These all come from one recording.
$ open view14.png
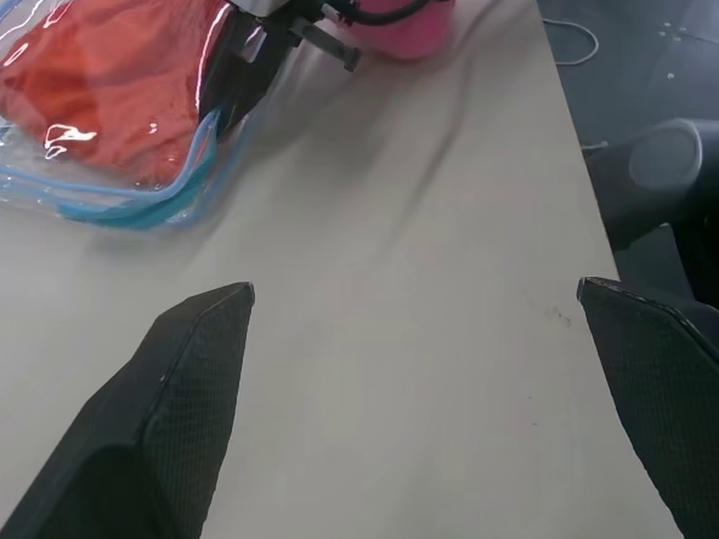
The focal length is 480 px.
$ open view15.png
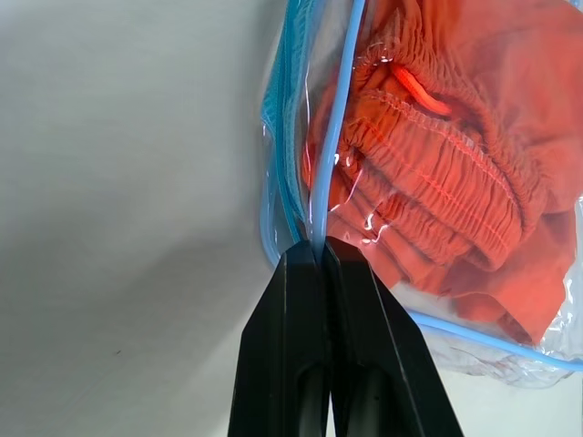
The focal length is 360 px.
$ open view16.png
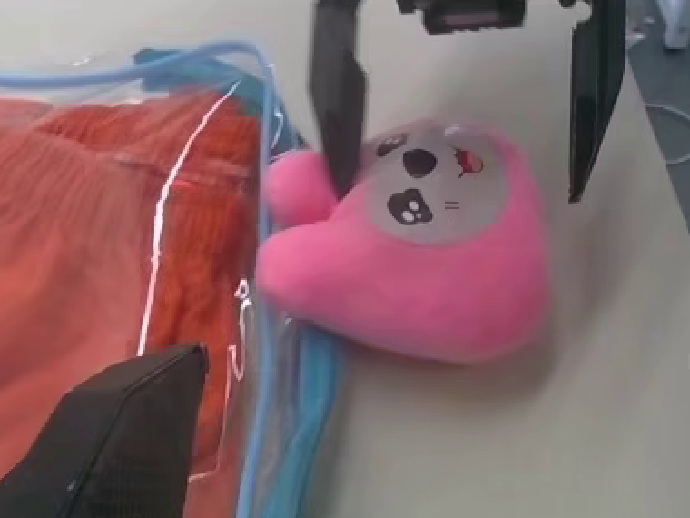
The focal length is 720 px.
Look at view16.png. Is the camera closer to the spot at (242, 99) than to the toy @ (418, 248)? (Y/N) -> N
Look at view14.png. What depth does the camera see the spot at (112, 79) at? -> 26.8 centimetres
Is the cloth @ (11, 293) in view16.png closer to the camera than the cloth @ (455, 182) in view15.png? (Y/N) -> N
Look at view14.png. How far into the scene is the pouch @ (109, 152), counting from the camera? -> 26.3 centimetres
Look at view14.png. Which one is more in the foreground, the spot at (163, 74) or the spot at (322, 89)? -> the spot at (163, 74)
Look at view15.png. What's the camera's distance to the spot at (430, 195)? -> 11.6 centimetres
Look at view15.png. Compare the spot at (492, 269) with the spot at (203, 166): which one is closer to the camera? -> the spot at (203, 166)
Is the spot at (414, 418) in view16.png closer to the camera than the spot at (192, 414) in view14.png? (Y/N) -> N
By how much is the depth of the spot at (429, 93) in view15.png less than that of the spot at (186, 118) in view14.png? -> 15.0 centimetres
